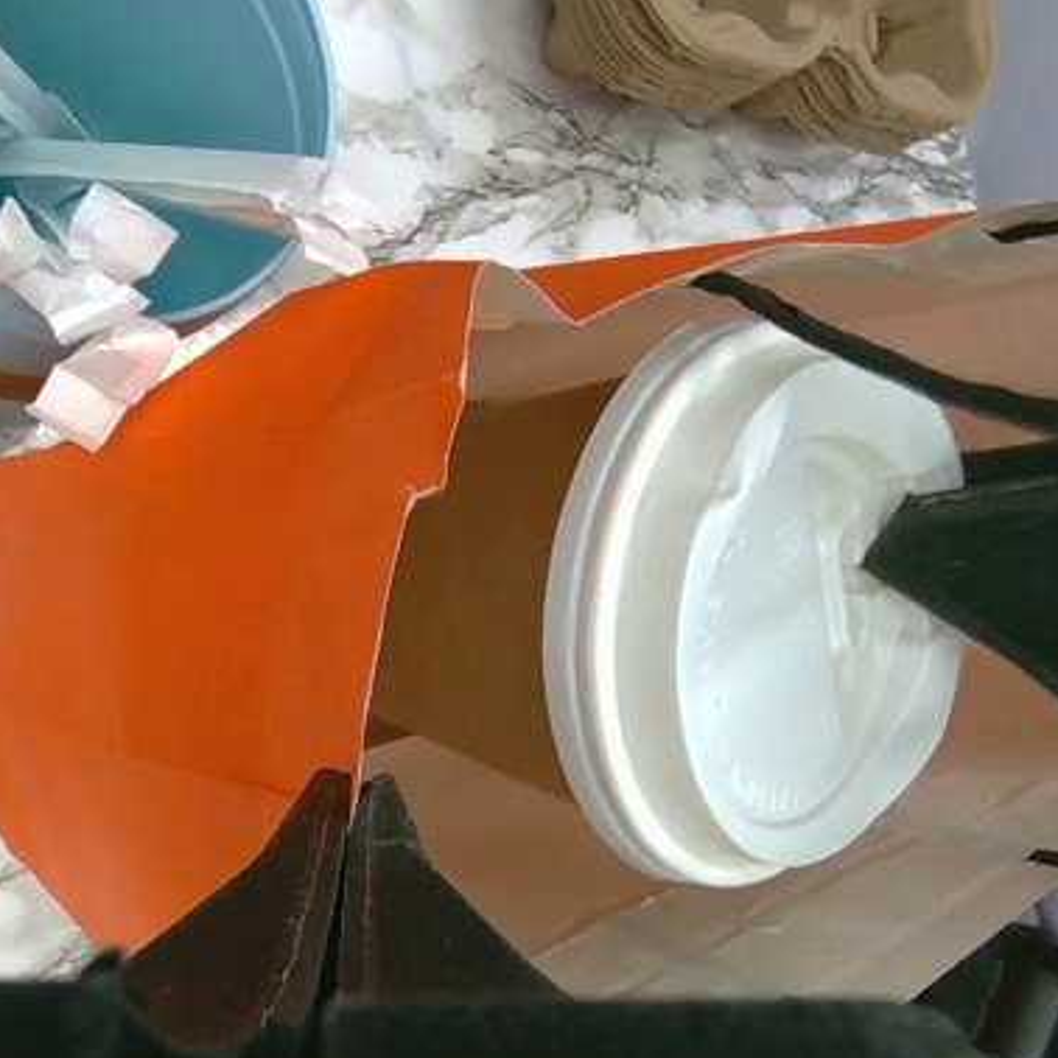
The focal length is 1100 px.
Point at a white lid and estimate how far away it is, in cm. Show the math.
Pixel: (751, 695)
Edges: (752, 323), (752, 880)
Span in the image = 880 - 323 = 557 px
Real span ≈ 8.5 cm
Distance from the camera = focal length · real span / span in the image = 1100 · 8.5 / 557 = 16.8 cm
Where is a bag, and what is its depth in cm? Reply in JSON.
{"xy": [166, 597], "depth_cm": 18.3}
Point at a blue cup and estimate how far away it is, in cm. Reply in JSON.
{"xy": [180, 60], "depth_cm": 27.2}
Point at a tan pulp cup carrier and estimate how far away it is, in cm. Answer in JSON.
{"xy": [689, 46], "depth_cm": 38.6}
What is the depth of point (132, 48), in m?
0.277
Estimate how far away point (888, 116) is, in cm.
45.2
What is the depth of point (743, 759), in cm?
16.3
